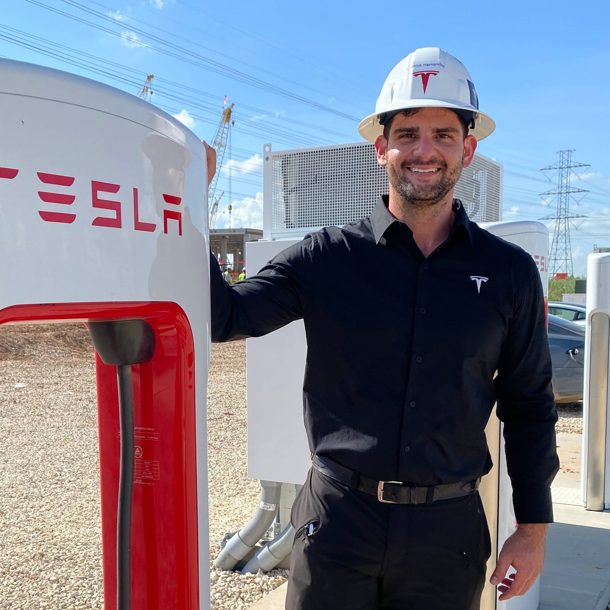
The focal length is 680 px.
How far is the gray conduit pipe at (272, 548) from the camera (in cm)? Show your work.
Endpoints: (243, 574), (294, 529)
True span ~ 37.9 cm
Span in the image = sqrt((294 - 243)**2 + (574 - 529)**2) = 68 px
Depth = focal length * true span / span in the image = 680 * 37.9 / 68 = 379.0 cm
